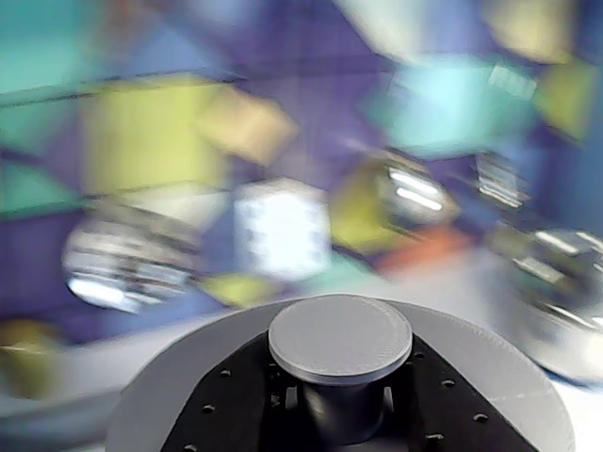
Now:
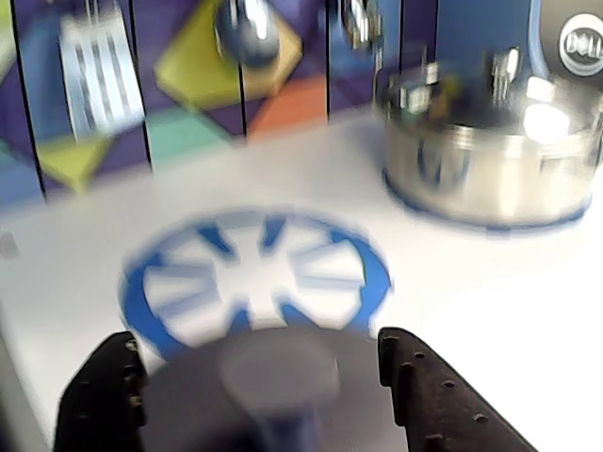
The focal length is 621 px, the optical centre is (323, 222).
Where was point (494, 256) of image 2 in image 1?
out of view
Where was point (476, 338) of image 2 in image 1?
out of view
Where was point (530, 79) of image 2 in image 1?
out of view
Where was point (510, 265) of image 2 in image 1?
out of view
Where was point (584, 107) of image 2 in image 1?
out of view
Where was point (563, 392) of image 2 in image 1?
out of view
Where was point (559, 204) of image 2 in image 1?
out of view
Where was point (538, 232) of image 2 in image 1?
out of view
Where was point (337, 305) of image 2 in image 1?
out of view
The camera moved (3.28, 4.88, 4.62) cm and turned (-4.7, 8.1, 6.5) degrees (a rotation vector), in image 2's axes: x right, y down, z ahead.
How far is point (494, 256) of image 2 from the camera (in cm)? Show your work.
In image 1: out of view, so can't triangulate
Depth: about 23.3 cm
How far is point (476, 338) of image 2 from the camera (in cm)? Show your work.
In image 1: out of view, so can't triangulate
Depth: about 18.9 cm
